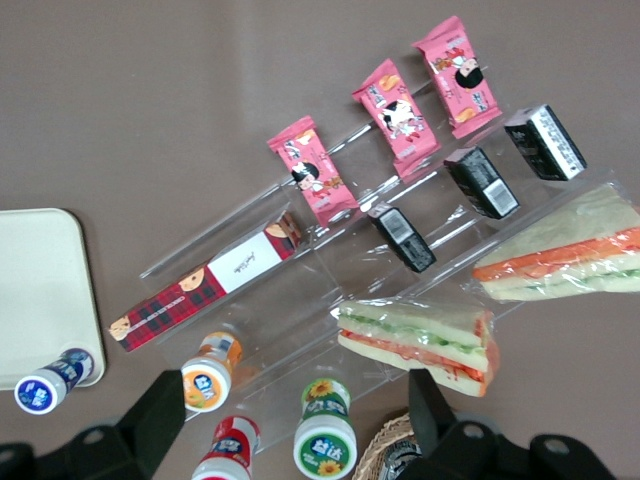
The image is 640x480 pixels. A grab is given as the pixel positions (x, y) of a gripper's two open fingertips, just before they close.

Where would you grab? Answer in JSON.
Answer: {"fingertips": [[381, 250], [419, 220]]}

